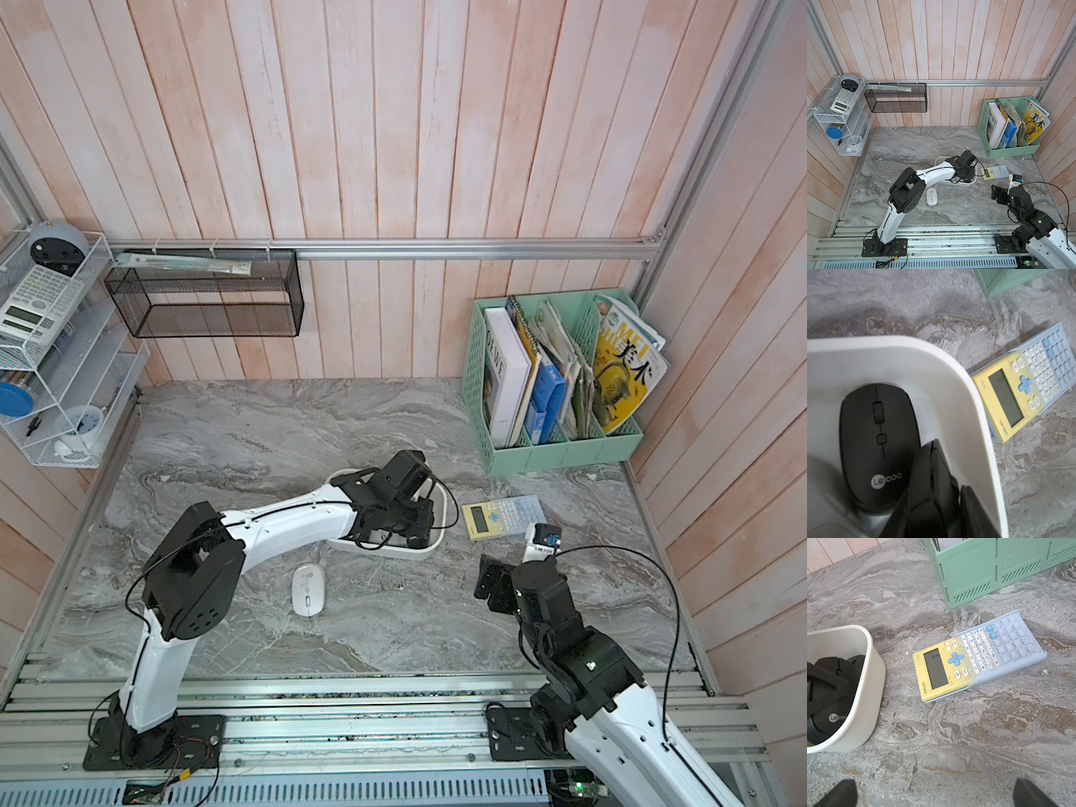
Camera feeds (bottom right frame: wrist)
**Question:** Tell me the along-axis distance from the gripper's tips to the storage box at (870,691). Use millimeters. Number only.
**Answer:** 145

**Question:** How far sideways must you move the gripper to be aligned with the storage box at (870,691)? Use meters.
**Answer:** 0.087 left

